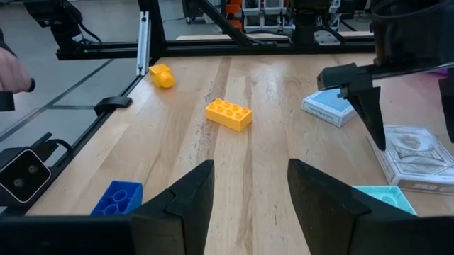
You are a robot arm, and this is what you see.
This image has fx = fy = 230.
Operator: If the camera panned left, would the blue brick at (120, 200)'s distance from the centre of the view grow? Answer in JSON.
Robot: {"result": "no"}
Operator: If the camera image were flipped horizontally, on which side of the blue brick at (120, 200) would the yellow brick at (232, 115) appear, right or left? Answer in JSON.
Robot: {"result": "left"}
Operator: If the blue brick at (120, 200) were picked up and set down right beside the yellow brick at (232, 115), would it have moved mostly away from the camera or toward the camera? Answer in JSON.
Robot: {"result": "away from the camera"}
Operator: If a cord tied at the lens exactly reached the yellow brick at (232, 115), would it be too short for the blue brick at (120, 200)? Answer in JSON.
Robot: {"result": "no"}
